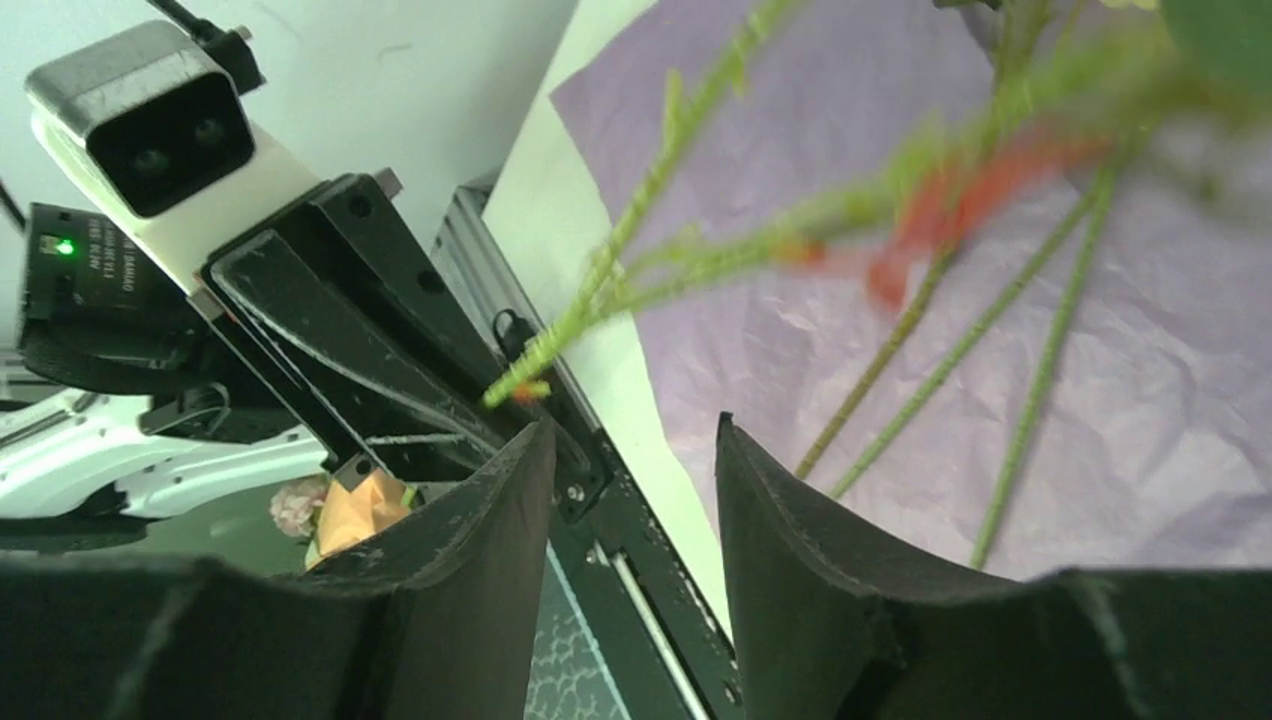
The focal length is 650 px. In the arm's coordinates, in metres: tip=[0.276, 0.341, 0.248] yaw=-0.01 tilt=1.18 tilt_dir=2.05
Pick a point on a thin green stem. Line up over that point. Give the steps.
Thin green stem: at (1044, 378)
Going straight down, the gripper lands at: (1012, 417)
Offset right in the image ≈ 0.015 m
Offset up in the image ≈ 0.018 m
Image right, in the arm's axes = (cos(yaw), sin(yaw)) = (cos(-0.01), sin(-0.01)) = (1.000, -0.010)
Image up, in the arm's axes = (-sin(yaw), cos(yaw)) = (0.010, 1.000)
Move = offset right * image right + offset up * image up = 0.015 * (1.000, -0.010) + 0.018 * (0.010, 1.000) = (0.015, 0.018) m
Target = tip + move = (0.276, 0.341) + (0.015, 0.018) = (0.291, 0.359) m
Distance to move = sqrt(0.015^2 + 0.018^2) = 0.023 m
Already lined up (within 0.02 m)? 0.023 >= 0.02, so no
